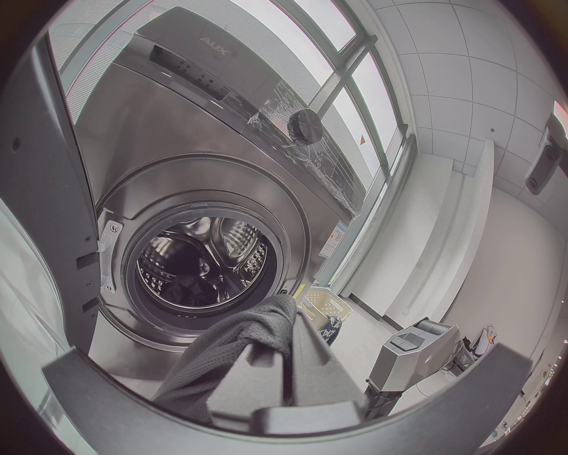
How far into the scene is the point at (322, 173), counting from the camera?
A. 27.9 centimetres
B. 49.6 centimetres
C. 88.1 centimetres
A.
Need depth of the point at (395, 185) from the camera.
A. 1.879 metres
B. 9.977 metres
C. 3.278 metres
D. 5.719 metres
A.
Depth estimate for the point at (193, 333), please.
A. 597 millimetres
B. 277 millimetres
B.
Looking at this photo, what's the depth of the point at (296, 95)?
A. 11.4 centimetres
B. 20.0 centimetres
B.
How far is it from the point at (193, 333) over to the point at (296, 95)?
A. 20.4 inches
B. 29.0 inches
A.
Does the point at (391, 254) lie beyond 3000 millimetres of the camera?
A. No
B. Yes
A.
